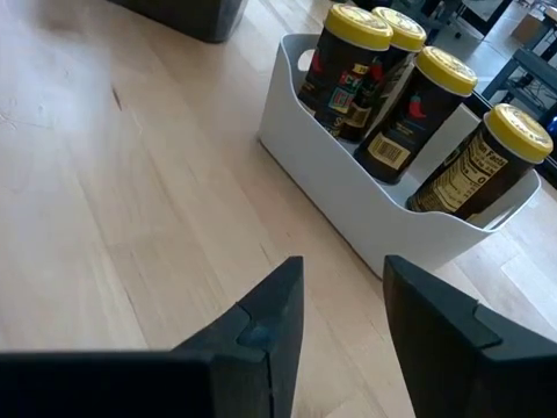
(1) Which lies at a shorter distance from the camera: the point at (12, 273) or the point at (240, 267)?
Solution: the point at (12, 273)
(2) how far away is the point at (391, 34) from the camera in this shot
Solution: 255 mm
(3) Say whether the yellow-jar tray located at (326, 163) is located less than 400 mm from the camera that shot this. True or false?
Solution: true
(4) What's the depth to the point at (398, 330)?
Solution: 94 mm
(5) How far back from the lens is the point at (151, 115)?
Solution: 296 mm
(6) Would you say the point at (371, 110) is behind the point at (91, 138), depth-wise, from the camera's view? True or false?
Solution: true
